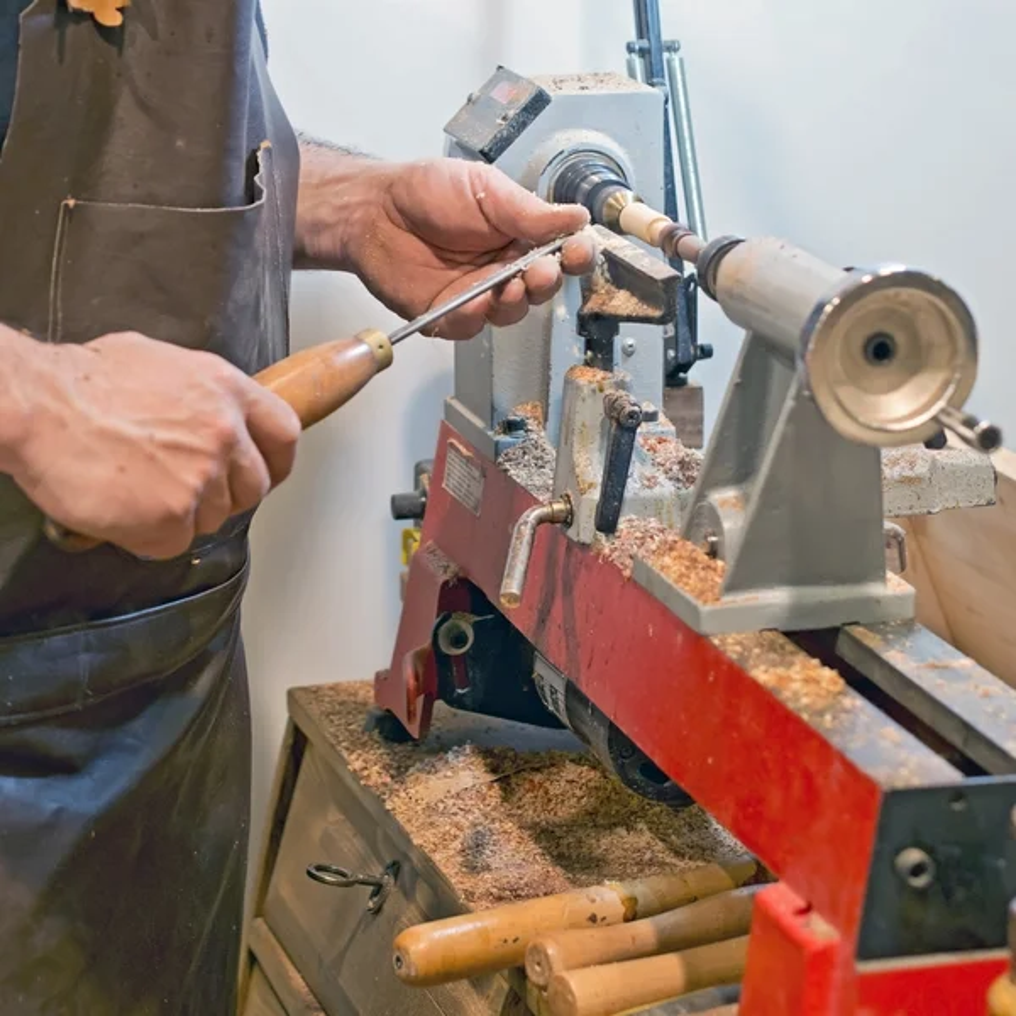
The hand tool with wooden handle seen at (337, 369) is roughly 0.04 metres across.
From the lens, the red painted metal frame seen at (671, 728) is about 1.41 metres away.
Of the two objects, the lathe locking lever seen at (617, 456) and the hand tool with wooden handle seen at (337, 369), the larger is the hand tool with wooden handle.
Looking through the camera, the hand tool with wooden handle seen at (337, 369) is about 1.39 metres away.
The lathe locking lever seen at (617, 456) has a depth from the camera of 1.48 metres.
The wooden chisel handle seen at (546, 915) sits 1.51 metres from the camera.
